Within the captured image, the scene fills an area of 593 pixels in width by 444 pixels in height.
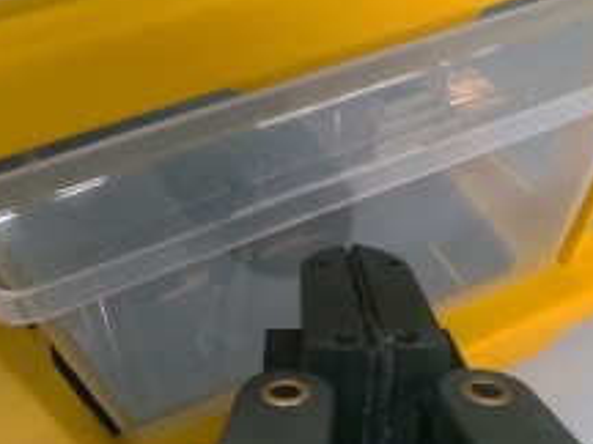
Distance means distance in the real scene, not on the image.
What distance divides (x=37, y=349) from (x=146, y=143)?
0.131 ft

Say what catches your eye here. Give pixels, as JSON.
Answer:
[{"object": "drawer", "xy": [308, 195]}]

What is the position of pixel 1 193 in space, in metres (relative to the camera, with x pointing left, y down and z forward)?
(0.035, -0.003, 0.069)

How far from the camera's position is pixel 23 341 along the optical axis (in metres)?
0.086

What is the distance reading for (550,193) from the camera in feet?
0.439

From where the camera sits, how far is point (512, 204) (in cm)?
13.2

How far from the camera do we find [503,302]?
148 millimetres

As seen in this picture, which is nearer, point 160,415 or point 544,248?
point 160,415

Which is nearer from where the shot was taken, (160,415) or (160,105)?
(160,105)

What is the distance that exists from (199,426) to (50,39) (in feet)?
0.282

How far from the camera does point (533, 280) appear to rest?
152 mm

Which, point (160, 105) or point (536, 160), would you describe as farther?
point (536, 160)

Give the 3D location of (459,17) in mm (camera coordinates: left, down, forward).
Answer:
(-22, -28, 84)

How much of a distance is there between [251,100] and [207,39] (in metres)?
0.012

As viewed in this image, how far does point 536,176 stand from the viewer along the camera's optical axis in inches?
5.06

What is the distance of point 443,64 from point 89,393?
76mm

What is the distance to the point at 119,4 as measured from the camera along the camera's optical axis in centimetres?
6.4

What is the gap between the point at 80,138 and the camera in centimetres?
7.3
